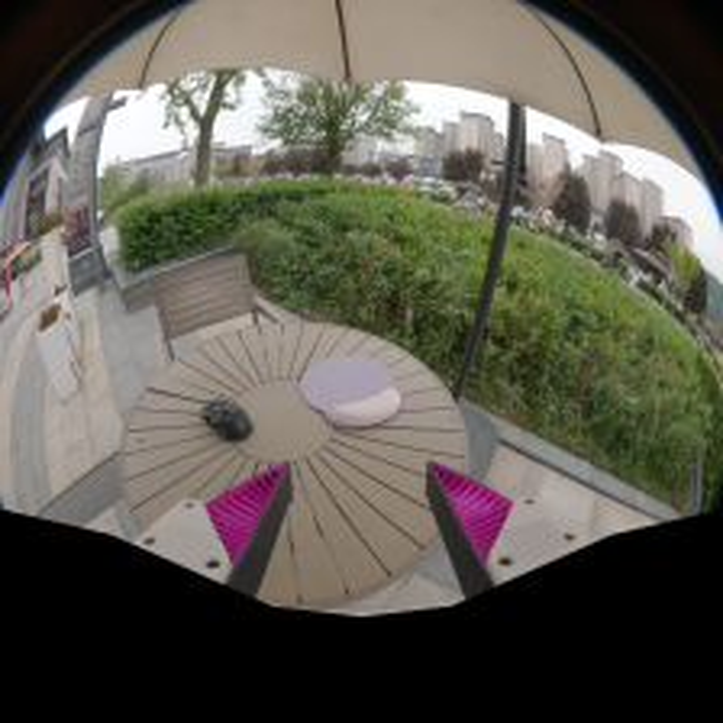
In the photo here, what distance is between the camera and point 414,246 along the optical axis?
1.967 metres

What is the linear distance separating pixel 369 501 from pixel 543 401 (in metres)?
1.582

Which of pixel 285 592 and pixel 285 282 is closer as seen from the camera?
pixel 285 592

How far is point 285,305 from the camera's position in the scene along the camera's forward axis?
104.62 inches

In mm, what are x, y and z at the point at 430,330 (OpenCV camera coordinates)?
(475, -205, 1905)

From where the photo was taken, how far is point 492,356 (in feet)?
5.416

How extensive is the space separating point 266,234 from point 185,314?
179.7cm

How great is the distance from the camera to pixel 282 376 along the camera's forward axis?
70.3 cm

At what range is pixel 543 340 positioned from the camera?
4.770 ft

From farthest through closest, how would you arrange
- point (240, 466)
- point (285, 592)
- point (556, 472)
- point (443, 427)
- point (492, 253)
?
point (556, 472) > point (492, 253) > point (443, 427) > point (240, 466) > point (285, 592)

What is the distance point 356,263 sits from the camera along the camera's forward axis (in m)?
2.201

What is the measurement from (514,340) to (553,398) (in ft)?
1.541

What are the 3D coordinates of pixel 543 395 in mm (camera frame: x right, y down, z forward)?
(1166, 224, 1531)

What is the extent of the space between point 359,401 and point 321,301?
1966 mm

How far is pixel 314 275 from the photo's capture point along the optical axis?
244.7cm

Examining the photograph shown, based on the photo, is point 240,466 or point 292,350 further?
point 292,350

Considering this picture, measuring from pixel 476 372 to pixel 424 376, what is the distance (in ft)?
3.707

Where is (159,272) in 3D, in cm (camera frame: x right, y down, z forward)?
(-226.5, -98.3, 243.8)

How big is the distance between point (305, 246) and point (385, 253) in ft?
2.943

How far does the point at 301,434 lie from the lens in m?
0.563

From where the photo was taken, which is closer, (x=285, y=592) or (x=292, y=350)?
(x=285, y=592)

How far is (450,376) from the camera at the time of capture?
6.221 feet

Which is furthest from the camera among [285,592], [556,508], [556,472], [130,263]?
[130,263]
